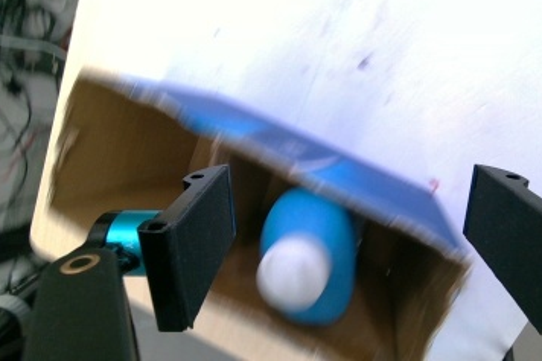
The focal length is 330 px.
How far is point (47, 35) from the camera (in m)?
1.069
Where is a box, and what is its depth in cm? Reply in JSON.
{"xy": [146, 130], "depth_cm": 27.3}
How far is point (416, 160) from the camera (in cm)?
32.3
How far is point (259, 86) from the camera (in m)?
0.338
